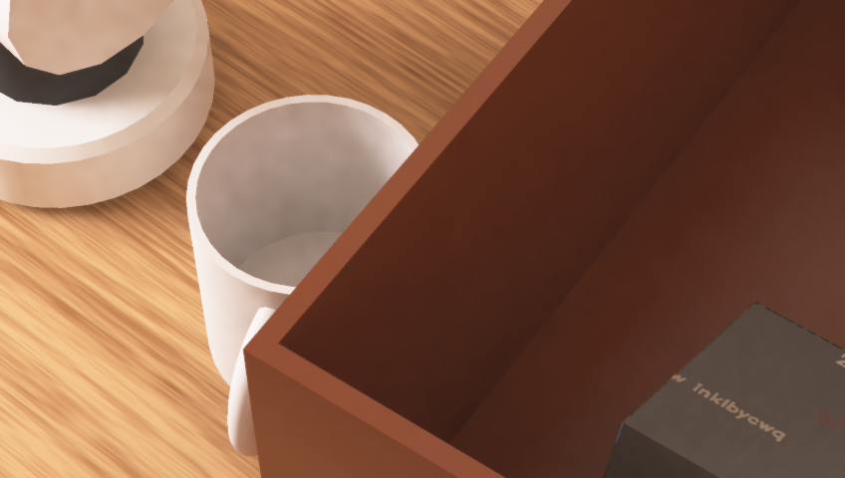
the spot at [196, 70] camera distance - 940 millimeters
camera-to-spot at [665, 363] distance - 899 millimeters
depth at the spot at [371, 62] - 982 millimeters
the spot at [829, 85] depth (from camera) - 968 millimeters
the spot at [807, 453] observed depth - 777 millimeters
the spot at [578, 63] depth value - 809 millimeters
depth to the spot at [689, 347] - 903 millimeters
